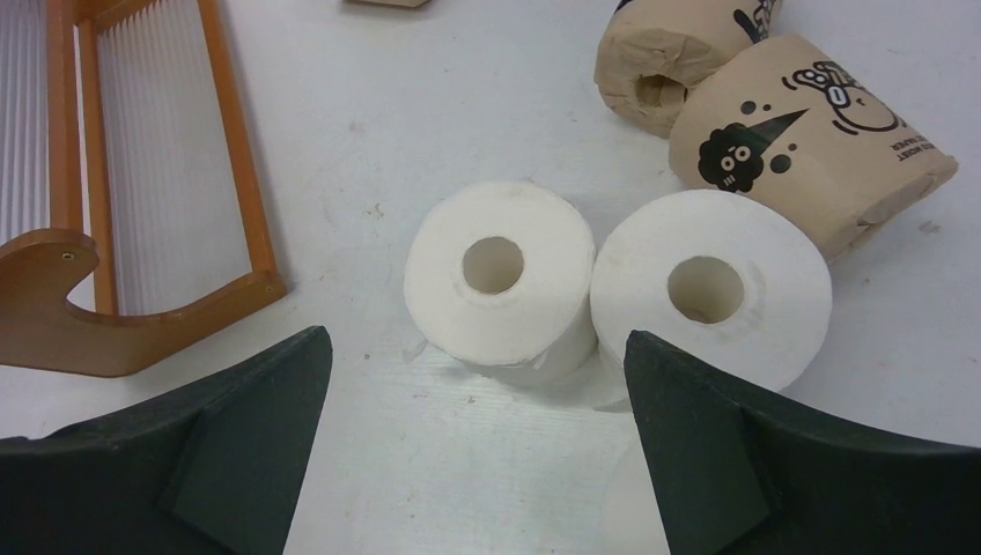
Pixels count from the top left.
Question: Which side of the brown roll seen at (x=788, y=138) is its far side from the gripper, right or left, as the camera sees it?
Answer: right

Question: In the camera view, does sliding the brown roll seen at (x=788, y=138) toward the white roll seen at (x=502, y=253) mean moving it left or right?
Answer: left

